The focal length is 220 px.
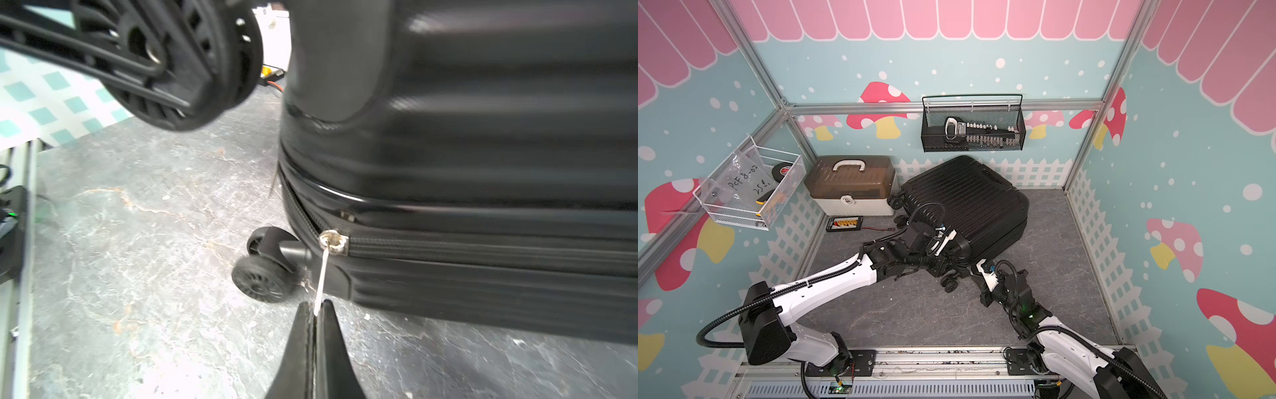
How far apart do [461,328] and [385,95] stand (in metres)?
0.20

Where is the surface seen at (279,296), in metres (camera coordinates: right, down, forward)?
(-0.031, 0.086, 0.201)

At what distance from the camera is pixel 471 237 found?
89 millimetres

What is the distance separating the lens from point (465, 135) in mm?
69

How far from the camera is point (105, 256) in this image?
270mm

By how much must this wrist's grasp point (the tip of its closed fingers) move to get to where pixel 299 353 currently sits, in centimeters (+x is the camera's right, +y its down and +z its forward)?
(-0.5, -0.5, -2.7)

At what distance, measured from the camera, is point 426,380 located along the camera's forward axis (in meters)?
0.16

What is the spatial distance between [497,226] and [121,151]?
571 millimetres

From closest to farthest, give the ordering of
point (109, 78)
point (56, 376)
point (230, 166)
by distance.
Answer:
point (109, 78)
point (56, 376)
point (230, 166)

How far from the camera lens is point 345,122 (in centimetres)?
7.4

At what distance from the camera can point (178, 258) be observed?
0.847 feet

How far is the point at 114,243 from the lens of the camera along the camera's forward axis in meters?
0.28

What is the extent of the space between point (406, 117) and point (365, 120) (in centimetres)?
1.2

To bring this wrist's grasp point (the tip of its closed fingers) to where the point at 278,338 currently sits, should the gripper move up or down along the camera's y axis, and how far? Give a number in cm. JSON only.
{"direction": "down", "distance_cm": 6.6}

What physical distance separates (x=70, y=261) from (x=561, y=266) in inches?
17.11

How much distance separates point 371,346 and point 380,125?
6.95 inches

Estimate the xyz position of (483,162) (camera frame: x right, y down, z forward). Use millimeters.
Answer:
(54, -9, 72)

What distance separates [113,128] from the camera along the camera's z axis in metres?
0.51

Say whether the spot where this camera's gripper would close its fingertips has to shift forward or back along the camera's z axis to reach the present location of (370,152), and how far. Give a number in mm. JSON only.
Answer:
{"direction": "back", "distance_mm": 17}

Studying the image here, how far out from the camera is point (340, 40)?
61 millimetres

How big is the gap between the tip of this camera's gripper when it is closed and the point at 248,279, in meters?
0.11

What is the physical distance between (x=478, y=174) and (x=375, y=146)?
0.116 ft

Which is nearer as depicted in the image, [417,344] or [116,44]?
[116,44]

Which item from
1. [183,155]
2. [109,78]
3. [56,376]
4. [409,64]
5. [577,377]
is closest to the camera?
[409,64]

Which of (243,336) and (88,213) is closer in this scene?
(243,336)

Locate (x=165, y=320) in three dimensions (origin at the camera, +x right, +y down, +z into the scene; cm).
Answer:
(-14.2, 11.3, 21.3)

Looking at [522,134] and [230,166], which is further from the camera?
[230,166]
